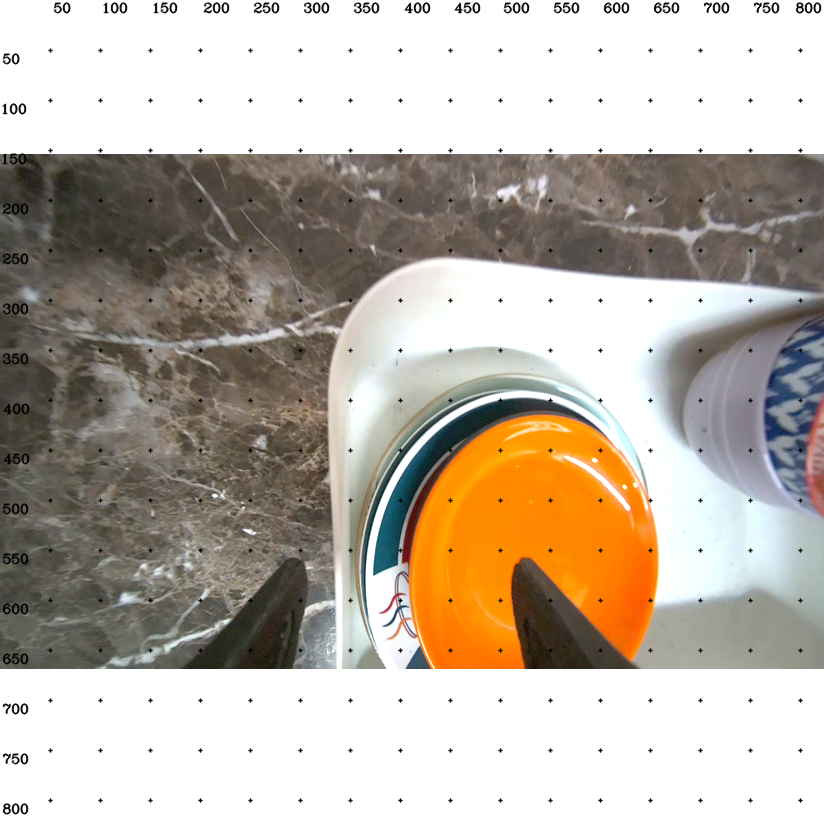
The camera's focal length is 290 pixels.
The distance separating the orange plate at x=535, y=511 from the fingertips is 10.8 centimeters.
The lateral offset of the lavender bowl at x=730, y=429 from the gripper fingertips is 20.5 centimeters right.
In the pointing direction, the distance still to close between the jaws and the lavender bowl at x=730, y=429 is 9.4 centimeters.
